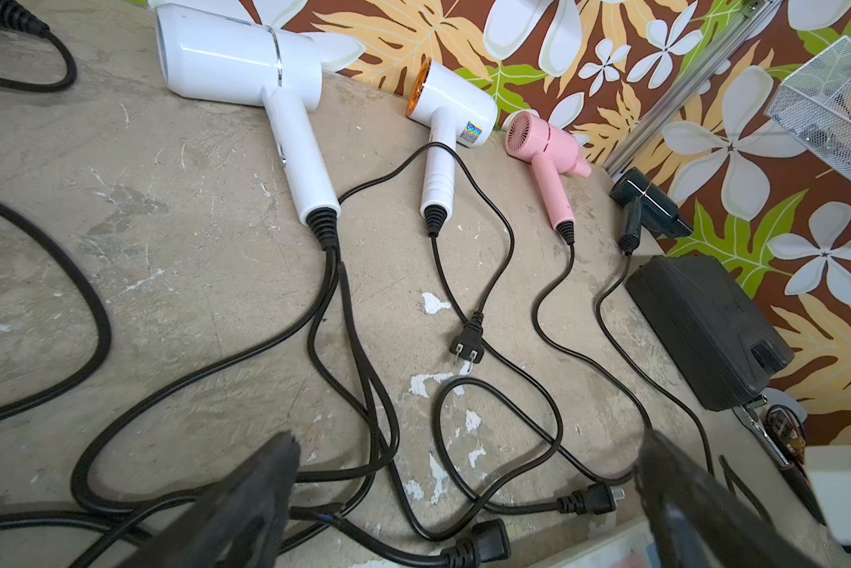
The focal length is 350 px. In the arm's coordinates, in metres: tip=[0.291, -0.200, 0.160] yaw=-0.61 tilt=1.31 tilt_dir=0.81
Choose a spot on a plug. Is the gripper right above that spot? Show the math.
Plug: pixel (484, 547)
Where the gripper would land: (334, 544)
Gap right in the image: about 0.080 m
Gap up in the image: about 0.002 m
Image right, in the arm's axes = (cos(yaw), sin(yaw)) = (cos(-0.61), sin(-0.61)) = (0.820, -0.573)
Image up, in the arm's axes = (-sin(yaw), cos(yaw)) = (0.573, 0.820)
Move = gap right * image right + gap up * image up = 0.080 * (0.820, -0.573) + 0.002 * (0.573, 0.820) = (0.067, -0.044) m
Goal = tip + move = (0.291, -0.200) + (0.067, -0.044) = (0.358, -0.244) m
Length of the move = sqrt(0.067^2 + (-0.044)^2) = 0.080 m
Lined up (within 0.02 m)? 0.080 >= 0.02, so no
